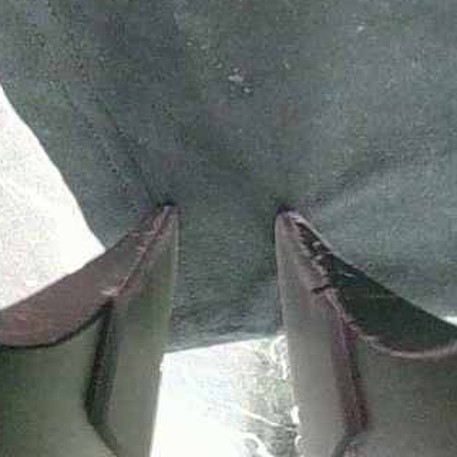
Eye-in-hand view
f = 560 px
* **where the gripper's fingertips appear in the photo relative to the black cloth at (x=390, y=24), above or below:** below
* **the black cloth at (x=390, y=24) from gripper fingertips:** 7 cm
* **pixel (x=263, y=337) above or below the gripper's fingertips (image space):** below
